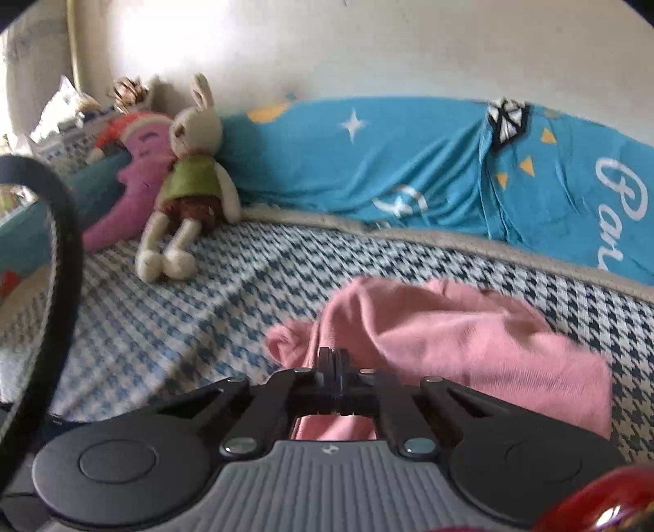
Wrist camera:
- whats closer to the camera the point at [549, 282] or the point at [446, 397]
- the point at [446, 397]
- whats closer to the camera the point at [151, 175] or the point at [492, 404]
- the point at [492, 404]
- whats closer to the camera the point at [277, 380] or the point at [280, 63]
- the point at [277, 380]
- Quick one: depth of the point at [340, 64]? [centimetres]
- approximately 40.4 centimeters
